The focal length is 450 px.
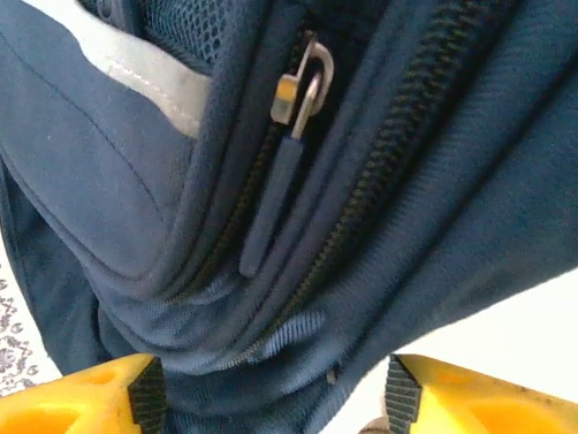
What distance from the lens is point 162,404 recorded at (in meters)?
0.093

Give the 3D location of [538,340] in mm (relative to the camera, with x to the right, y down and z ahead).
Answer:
(79, 39, 147)

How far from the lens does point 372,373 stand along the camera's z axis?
205mm

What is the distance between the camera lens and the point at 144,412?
0.081 m

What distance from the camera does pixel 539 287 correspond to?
141 millimetres

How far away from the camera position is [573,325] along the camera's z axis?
0.138 metres

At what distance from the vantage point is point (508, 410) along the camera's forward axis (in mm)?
72

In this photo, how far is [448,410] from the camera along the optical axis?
0.068 meters

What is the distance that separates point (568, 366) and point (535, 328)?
0.014 metres

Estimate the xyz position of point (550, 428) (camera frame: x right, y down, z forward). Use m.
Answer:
(0.037, 0.030, 0.065)

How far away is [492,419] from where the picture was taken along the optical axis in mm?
72

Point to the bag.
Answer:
[283,351]

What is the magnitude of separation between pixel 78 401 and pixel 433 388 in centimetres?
5.7
